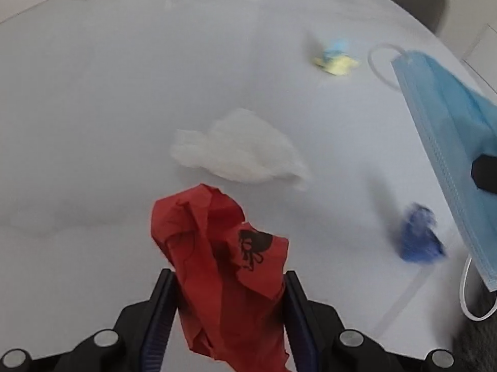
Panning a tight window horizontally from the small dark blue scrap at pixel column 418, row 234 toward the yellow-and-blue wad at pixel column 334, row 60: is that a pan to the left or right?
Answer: left
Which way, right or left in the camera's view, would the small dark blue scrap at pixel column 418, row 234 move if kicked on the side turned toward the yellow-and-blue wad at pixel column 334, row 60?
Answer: right
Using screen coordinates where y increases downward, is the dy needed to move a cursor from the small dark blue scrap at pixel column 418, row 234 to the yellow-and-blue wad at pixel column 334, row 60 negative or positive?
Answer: negative
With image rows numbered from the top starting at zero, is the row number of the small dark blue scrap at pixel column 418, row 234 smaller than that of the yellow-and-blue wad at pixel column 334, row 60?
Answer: no
